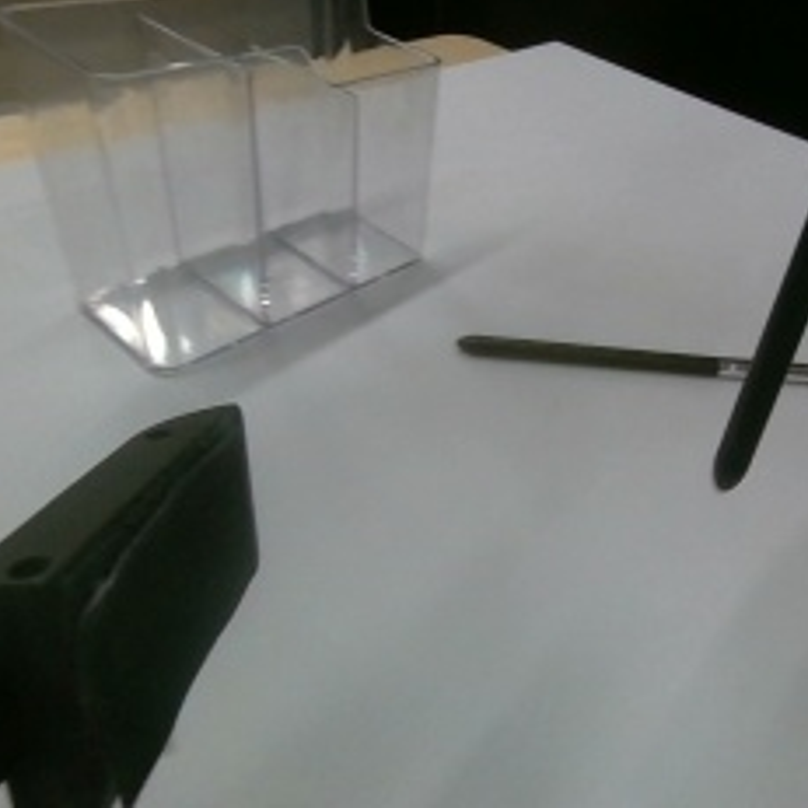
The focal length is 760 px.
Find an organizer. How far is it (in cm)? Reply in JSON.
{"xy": [232, 113], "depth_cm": 22.0}
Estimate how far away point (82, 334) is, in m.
0.263
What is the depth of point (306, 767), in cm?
16.6
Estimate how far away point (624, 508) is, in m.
0.239
